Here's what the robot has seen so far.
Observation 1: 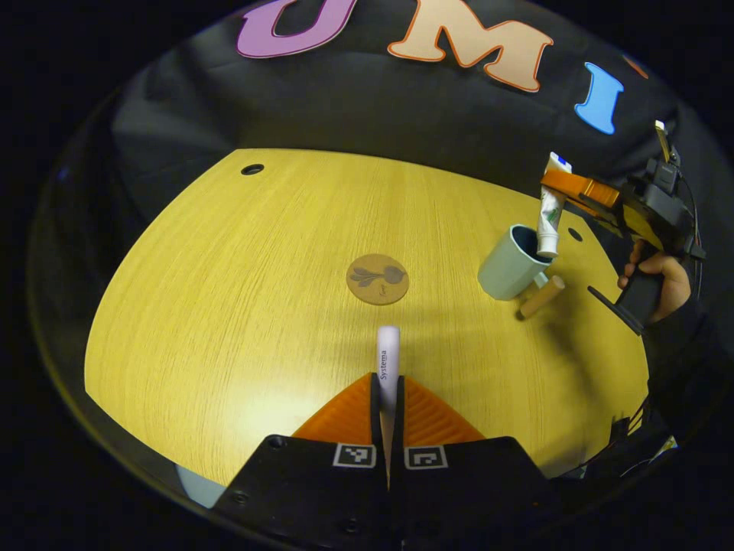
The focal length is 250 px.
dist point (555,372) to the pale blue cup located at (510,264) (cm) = 21
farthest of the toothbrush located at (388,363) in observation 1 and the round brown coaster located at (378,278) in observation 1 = round brown coaster
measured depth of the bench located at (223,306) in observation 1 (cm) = 28
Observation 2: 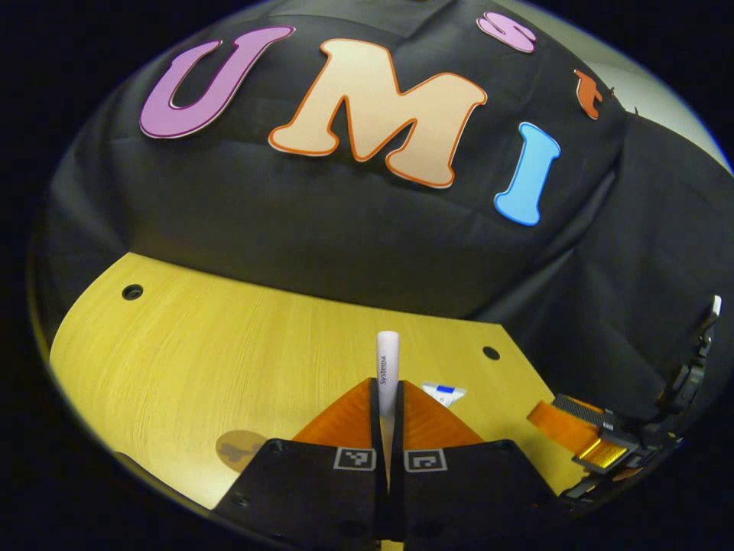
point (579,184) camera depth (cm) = 46
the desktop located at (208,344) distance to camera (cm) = 34
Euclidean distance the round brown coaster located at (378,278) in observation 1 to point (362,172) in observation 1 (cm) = 35
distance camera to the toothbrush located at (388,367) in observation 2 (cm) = 13
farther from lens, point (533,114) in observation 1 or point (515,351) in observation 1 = point (533,114) in observation 1
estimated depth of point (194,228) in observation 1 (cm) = 35
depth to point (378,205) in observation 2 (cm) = 44
